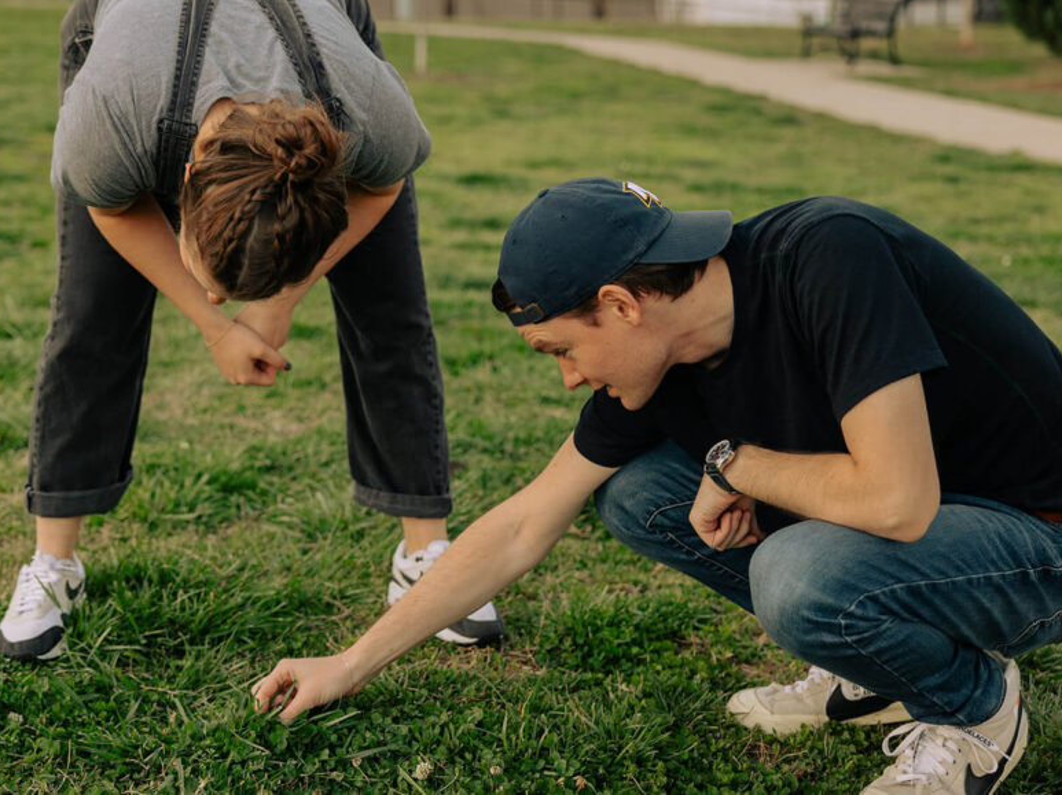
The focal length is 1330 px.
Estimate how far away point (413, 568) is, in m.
2.918
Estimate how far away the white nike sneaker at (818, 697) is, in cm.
259.8
